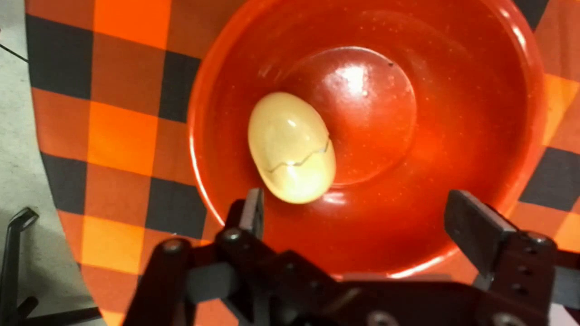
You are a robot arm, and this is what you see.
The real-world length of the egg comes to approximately 6.2cm.
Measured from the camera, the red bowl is 19.0cm away.
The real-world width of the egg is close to 4.3cm.
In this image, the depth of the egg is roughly 17.0cm.
